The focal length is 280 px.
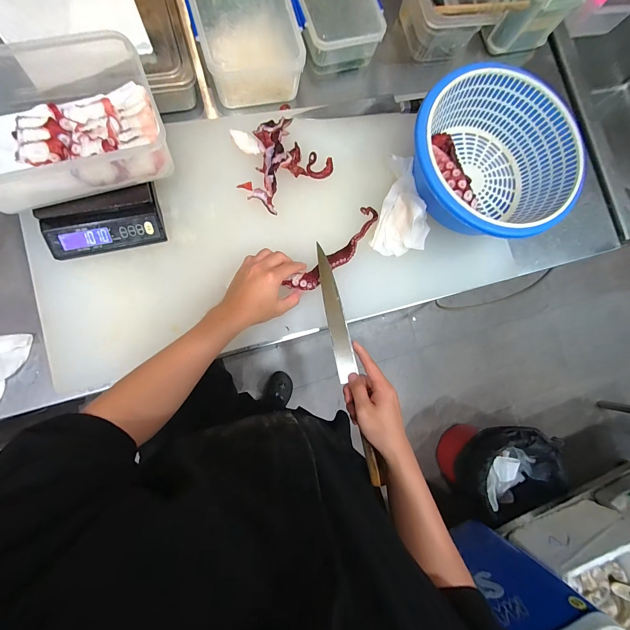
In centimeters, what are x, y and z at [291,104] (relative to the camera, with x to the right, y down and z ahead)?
(-4.5, -40.8, 55.2)

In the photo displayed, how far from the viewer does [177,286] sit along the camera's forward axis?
0.456m

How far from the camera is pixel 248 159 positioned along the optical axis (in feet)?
1.594

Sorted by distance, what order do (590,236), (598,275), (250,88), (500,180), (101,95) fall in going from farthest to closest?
(598,275)
(590,236)
(500,180)
(250,88)
(101,95)

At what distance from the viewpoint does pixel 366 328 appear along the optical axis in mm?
1367

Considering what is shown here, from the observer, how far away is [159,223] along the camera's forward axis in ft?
1.427

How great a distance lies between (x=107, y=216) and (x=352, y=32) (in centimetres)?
51.6

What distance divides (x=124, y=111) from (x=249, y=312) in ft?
1.107

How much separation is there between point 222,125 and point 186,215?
16.7 cm

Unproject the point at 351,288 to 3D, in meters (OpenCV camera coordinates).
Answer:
(0.067, -0.049, 0.526)

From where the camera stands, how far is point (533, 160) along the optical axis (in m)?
0.516

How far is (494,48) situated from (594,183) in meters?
0.355

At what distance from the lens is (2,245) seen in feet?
1.444

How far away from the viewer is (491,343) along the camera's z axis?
1.458 metres

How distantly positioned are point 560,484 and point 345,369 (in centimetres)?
119.7

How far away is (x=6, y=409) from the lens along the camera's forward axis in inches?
16.65

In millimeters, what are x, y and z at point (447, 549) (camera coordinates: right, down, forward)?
(157, 276, 336)

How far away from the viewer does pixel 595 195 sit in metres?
0.603

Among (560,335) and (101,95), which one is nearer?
(101,95)

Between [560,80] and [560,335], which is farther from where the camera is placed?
[560,335]

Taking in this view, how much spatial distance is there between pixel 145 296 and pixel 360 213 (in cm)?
37.9

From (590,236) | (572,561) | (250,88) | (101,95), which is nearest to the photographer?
(101,95)
